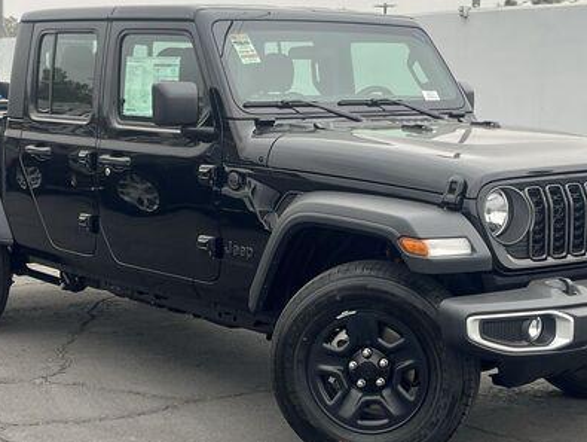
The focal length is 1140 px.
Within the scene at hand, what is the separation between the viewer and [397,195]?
15.1ft

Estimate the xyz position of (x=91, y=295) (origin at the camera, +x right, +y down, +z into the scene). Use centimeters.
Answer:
(-149, 55, 845)

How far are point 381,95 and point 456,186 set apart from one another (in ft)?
5.12

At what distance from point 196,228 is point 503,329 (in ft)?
5.79

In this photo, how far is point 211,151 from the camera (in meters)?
5.36

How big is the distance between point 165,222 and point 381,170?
4.57ft

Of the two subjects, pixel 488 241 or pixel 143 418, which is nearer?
pixel 488 241

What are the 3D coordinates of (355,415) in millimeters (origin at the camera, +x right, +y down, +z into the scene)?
(257, 802, 4685)

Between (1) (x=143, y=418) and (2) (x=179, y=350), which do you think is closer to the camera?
(1) (x=143, y=418)

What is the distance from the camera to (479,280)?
4.48 metres

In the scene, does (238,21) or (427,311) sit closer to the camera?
(427,311)

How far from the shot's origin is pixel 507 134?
537cm

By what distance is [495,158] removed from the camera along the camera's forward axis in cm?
461

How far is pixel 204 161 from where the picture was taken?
5.39 meters

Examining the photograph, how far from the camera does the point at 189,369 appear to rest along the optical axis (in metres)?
6.40

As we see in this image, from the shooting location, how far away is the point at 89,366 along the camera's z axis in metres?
6.43

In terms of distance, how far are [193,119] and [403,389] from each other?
61.7 inches

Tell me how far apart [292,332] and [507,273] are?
92 cm

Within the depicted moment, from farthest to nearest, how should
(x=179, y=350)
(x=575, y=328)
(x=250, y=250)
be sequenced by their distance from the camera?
(x=179, y=350) > (x=250, y=250) > (x=575, y=328)

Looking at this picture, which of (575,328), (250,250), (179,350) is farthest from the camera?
(179,350)

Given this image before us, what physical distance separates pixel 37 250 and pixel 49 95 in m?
0.90

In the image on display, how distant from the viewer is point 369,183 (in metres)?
4.69

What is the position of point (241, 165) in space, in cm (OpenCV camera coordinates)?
(-24, -25, 522)
